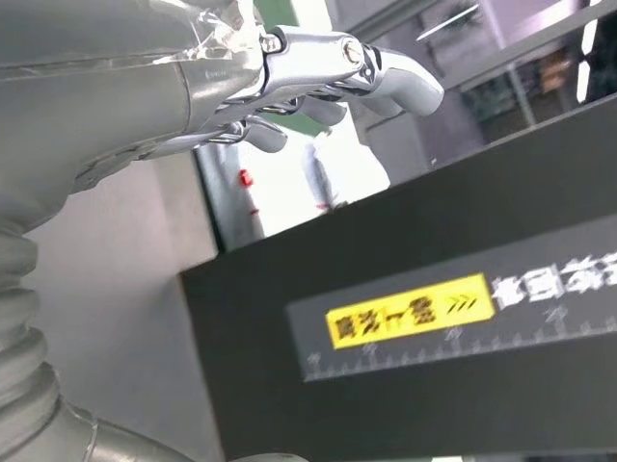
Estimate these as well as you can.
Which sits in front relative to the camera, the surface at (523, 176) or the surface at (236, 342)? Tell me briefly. The surface at (523, 176), by the look of it.
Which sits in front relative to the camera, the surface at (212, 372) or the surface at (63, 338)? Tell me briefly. The surface at (63, 338), by the look of it.
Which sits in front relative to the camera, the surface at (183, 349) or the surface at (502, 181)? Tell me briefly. The surface at (502, 181), by the look of it.
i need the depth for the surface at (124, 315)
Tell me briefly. 25.8 cm, roughly.
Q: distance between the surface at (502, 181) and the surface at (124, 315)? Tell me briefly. Best guess: 22.6 cm.
